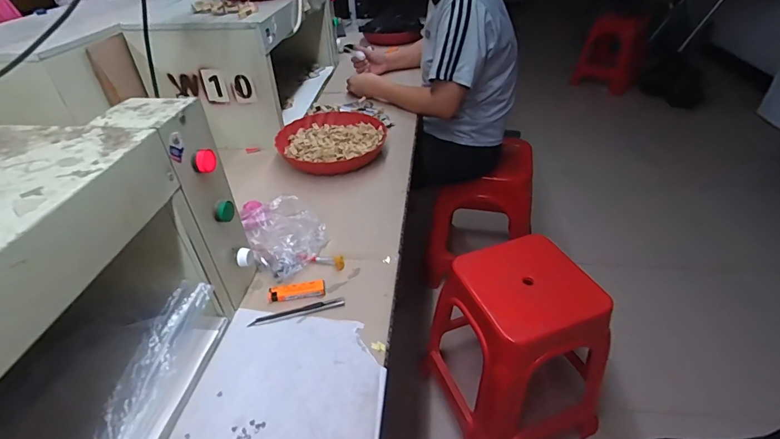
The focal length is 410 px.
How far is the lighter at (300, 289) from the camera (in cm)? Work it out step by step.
Edges: (268, 295), (325, 286)
Physical span parallel to the image plane ≈ 8.5 cm
Span in pixels = √((325 − 268)² + (295 − 286)²) = 58 px
Distance = focal length × physical span / span in pixels = 410 × 8.5 / 58 = 60.1 cm
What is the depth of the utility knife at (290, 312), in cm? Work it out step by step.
Edges: (248, 324), (344, 300)
Physical span parallel to the image plane ≈ 14.0 cm
Span in pixels = √((344 − 248)² + (324 − 300)²) = 99 px
Distance = focal length × physical span / span in pixels = 410 × 14.0 / 99 = 58.0 cm
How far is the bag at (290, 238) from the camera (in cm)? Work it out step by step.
Edges: (245, 203), (303, 268)
Physical span parallel to the image plane ≈ 13.8 cm
Span in pixels = √((303 − 245)² + (268 − 203)²) = 87 px
Distance = focal length × physical span / span in pixels = 410 × 13.8 / 87 = 65.0 cm
